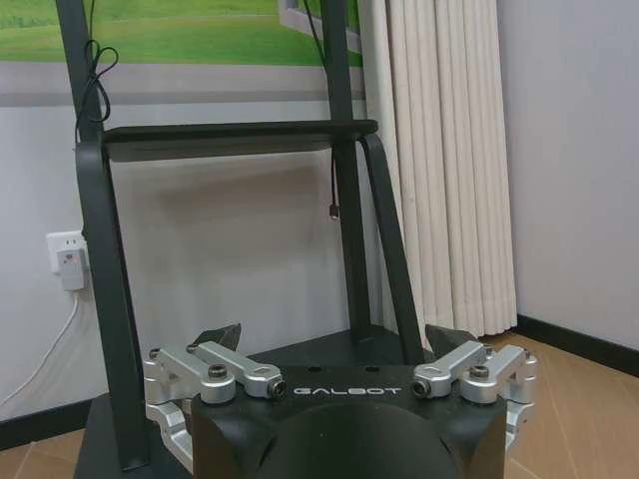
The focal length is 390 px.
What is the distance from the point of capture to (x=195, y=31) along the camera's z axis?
0.862m

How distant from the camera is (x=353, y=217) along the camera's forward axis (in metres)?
0.927

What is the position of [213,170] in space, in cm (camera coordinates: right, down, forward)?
(-23.4, -17.1, 90.7)

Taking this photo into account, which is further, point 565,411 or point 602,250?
point 602,250

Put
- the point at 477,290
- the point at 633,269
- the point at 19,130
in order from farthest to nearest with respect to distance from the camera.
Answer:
the point at 477,290 > the point at 633,269 > the point at 19,130

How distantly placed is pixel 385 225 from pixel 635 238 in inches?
21.42

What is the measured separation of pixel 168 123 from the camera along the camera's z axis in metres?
0.859

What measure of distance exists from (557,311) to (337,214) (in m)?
0.647

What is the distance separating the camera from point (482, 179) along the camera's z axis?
101.9 centimetres

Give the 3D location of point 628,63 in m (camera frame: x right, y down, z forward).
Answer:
(0.638, -0.366, 0.784)

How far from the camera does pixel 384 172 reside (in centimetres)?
79.5

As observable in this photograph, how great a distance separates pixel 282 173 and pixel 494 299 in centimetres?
67.2

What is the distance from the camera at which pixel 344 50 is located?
0.876 meters

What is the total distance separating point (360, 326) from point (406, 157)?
1.412 feet

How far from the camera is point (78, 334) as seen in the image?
2.744ft

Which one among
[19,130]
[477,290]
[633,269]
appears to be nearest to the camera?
[19,130]

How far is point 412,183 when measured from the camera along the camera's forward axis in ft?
3.093

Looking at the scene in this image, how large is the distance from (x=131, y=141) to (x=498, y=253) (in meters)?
0.932

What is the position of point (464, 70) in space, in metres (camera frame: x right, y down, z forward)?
(0.376, -0.433, 0.966)

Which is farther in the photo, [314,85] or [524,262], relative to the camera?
[524,262]

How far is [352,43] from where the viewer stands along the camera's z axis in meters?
0.998

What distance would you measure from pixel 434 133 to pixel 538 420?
0.660 meters
